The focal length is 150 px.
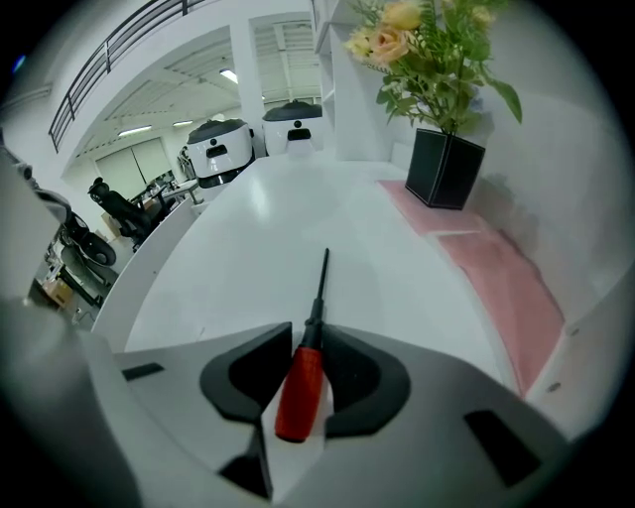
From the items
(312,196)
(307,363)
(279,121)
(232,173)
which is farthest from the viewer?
(232,173)

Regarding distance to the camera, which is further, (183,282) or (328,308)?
(183,282)

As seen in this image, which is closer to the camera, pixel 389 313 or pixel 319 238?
pixel 389 313

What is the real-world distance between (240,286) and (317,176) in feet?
1.141

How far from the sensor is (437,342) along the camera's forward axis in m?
0.089

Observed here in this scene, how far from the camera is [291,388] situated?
0.079 metres

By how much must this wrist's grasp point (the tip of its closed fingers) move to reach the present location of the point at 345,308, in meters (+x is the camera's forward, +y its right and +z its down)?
(0.018, 0.039, -0.005)

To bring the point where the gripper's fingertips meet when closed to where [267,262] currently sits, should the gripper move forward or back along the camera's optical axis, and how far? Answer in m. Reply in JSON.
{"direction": "forward", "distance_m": 0.065}

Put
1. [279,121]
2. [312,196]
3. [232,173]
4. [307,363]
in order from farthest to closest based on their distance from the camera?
[232,173] → [279,121] → [312,196] → [307,363]

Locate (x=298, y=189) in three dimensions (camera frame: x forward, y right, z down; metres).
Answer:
(0.323, -0.026, -0.146)

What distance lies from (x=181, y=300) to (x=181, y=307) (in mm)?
10

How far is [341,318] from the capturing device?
0.118 metres

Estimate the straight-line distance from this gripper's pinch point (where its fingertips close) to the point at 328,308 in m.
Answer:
0.031

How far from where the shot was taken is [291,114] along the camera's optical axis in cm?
84.0

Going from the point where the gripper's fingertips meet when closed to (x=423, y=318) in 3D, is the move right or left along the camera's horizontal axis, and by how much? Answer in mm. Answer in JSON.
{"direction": "right", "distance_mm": 105}

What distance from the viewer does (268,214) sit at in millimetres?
250

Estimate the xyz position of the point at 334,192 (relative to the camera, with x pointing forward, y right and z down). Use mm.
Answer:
(290, 52, -123)

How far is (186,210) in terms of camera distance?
0.442m

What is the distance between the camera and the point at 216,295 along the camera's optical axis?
0.474 feet

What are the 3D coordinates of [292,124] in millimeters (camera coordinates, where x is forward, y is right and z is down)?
(881, -124, -929)

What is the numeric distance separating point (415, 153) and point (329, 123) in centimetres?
62.7

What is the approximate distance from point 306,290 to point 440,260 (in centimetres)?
15.9

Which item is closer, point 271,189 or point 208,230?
point 208,230

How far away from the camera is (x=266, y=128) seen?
3.098 feet

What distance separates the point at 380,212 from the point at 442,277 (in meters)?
0.134

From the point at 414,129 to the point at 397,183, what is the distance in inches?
11.40

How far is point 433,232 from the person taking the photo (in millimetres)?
170
